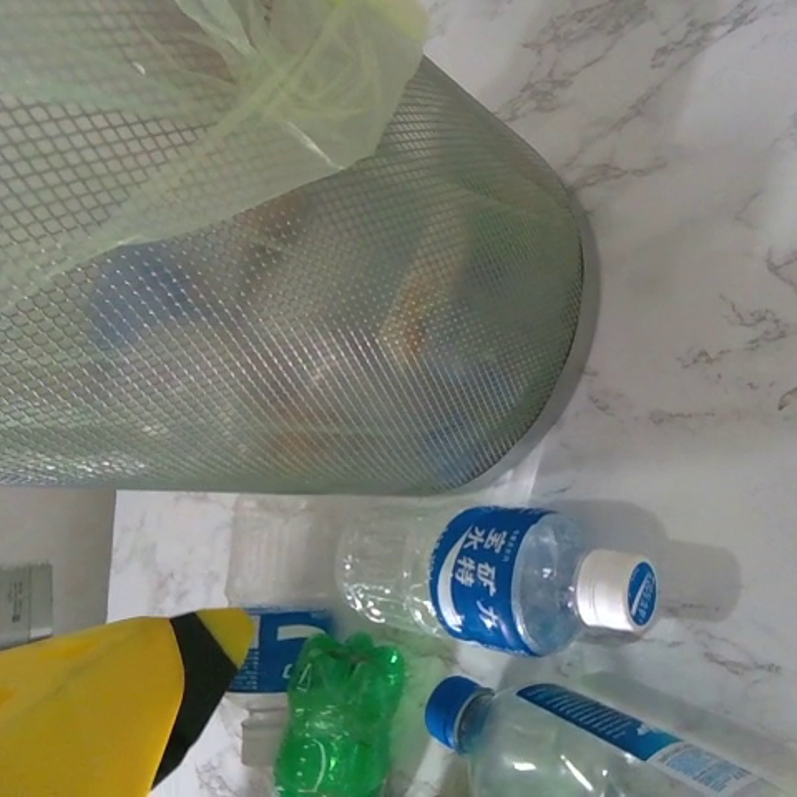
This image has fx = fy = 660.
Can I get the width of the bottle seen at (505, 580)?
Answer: approximately 0.058 m
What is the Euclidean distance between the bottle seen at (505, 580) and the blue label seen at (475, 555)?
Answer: approximately 0.019 m
